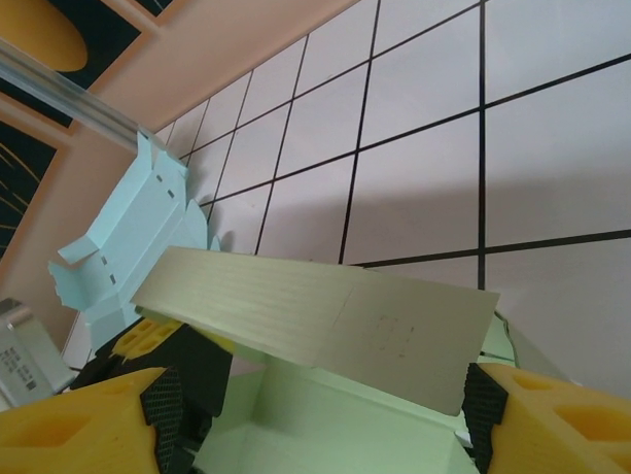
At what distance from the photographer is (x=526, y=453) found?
6.8 cm

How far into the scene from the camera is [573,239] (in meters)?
0.19

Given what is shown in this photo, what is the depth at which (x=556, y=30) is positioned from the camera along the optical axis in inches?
9.70

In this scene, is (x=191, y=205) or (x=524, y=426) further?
(x=191, y=205)

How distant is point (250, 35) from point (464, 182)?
0.41 metres

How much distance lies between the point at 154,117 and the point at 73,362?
431mm

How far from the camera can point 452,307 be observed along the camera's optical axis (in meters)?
0.11

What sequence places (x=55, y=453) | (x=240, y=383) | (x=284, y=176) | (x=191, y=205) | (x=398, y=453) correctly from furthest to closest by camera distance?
(x=191, y=205)
(x=284, y=176)
(x=240, y=383)
(x=398, y=453)
(x=55, y=453)

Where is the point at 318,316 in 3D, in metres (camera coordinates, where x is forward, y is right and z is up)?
(0.131, 0.001, -0.026)

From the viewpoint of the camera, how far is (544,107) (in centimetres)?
23.1

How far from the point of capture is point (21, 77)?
64.9 centimetres

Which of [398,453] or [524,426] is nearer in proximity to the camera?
[524,426]

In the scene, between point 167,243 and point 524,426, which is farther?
point 167,243

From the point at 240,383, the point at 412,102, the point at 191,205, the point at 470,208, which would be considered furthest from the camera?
the point at 191,205

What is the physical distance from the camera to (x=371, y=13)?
39.4 centimetres

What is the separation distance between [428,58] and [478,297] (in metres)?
0.26

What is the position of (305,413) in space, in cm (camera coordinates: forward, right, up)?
(25.4, -0.7, -11.1)

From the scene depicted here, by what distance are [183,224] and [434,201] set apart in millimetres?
326

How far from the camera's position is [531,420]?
65 millimetres

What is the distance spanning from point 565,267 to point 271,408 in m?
0.20

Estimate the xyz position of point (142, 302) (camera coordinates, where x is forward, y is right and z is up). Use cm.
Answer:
(20.6, -8.8, -3.3)

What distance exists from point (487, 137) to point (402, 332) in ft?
0.59

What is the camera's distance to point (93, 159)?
72.8 centimetres
